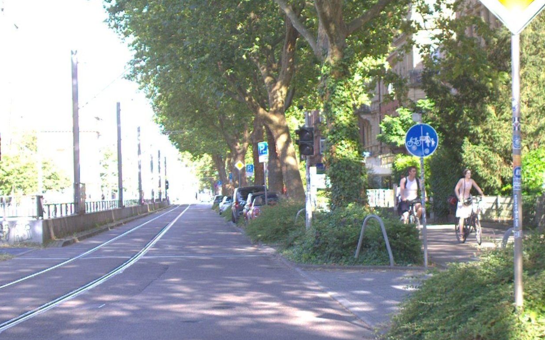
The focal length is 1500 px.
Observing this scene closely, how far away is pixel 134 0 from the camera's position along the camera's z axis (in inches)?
2058

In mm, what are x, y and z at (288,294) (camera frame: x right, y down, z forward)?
(254, 1954, 23597)

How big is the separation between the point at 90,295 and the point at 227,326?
6.19 m

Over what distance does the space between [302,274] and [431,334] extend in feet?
54.4

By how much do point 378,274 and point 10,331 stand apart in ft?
34.6

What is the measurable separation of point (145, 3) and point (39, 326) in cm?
3565

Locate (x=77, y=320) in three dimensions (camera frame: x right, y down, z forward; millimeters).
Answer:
(-2422, 1864, 18550)

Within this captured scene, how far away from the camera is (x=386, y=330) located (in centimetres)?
1703

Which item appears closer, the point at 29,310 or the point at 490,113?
the point at 29,310

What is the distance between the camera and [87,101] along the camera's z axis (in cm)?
5786

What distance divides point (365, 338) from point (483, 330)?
4.36 m

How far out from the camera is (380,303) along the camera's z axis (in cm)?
2065

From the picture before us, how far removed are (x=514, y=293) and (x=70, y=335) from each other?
613 cm

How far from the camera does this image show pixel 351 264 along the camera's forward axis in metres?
28.3

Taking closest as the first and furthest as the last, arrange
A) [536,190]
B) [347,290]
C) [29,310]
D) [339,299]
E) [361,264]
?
[29,310]
[339,299]
[347,290]
[361,264]
[536,190]

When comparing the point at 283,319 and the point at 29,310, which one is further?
the point at 29,310

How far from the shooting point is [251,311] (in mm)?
20081

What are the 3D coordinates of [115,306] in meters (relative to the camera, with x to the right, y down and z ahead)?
(-2.23, 1.93, 21.30)

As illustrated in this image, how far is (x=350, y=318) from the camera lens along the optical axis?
62.6ft

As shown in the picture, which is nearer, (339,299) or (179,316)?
(179,316)

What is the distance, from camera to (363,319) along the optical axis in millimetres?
18649

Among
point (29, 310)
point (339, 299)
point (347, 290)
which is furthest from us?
point (347, 290)

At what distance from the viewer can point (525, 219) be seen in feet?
147
